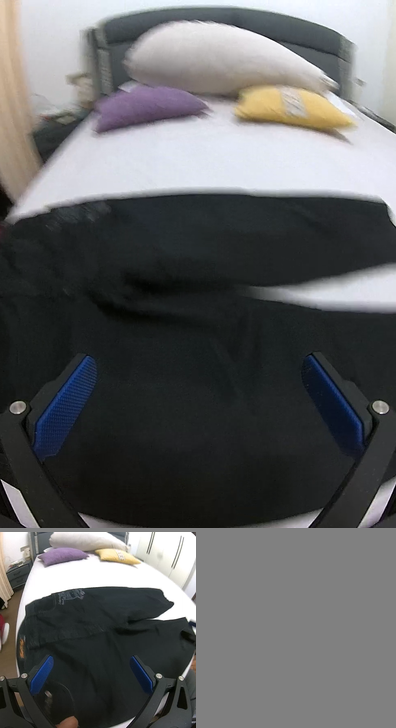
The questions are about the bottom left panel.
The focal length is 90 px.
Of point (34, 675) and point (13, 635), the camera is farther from point (13, 635).
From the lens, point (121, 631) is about 28 centimetres away.
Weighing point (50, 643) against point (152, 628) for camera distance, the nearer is point (50, 643).
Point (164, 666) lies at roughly 24 centimetres from the camera.
